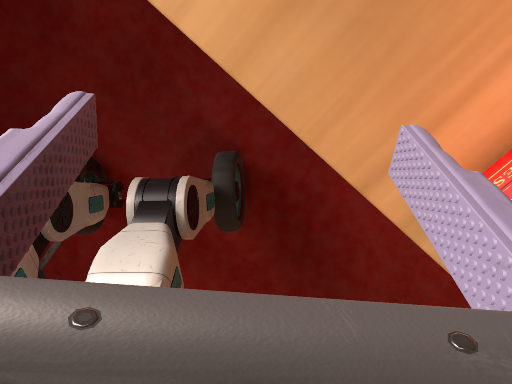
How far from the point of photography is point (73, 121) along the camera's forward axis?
0.559 feet

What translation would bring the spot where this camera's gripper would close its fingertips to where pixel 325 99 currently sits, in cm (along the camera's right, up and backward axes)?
(6.6, 6.0, -22.8)

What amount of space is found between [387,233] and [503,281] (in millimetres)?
1258

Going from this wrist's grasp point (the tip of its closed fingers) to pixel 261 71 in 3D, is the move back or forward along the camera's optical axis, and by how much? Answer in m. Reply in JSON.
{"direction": "forward", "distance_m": 0.224}

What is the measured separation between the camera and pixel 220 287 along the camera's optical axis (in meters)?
1.457

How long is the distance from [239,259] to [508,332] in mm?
1351

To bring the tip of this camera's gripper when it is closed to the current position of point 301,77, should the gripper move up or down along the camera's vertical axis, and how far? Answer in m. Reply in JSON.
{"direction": "up", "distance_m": 0.078}

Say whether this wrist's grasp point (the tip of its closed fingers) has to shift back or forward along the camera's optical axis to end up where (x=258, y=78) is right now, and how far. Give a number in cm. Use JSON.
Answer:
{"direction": "forward", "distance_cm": 22.7}

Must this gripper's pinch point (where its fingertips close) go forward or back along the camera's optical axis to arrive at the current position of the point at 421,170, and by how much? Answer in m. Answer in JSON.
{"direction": "back", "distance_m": 0.026}

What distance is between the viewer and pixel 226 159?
3.805 feet

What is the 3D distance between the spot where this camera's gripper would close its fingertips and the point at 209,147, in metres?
1.105

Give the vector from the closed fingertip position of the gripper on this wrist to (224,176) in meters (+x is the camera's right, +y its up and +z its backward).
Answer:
(-0.072, 0.012, -0.924)

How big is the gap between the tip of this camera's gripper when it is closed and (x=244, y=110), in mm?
1065

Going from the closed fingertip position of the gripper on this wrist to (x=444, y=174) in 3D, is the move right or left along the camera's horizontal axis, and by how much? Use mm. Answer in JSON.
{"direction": "right", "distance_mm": 67}

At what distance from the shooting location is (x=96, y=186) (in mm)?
1075

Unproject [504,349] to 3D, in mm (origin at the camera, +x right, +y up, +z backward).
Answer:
(39, -25, -75)

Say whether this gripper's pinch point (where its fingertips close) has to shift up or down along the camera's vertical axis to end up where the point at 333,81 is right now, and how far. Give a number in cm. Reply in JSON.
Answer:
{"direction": "up", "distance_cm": 7.5}

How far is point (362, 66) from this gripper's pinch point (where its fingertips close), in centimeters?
25.1

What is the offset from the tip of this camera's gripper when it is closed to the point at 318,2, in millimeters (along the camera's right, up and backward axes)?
(56, 137, -199)

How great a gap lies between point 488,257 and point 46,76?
52.74 inches
